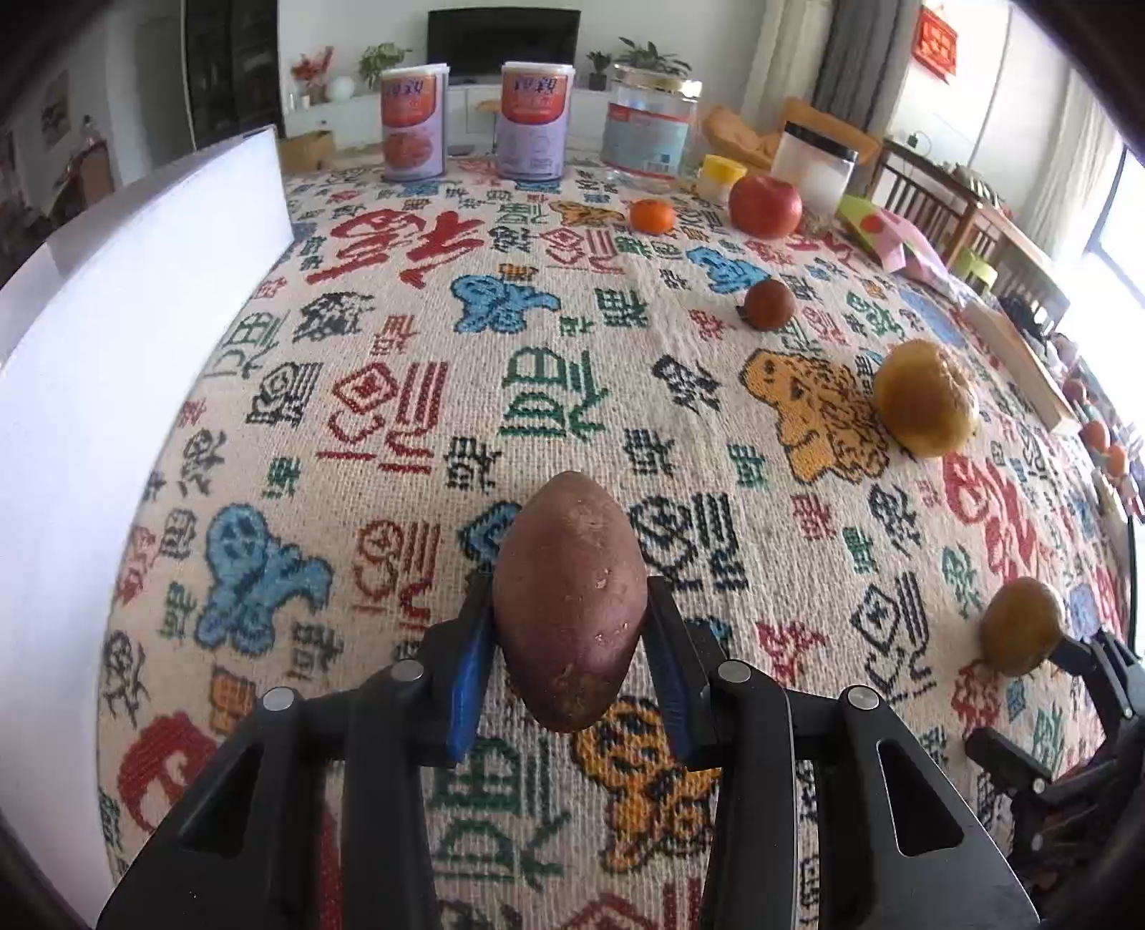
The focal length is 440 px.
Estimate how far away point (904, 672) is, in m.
0.126
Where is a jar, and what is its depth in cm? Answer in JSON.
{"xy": [650, 121], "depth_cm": 30.5}
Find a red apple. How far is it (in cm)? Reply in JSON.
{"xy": [765, 208], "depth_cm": 30.7}
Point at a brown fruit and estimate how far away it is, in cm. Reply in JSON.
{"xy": [570, 579], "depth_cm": 9.4}
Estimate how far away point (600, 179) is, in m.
0.374
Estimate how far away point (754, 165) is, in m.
1.398
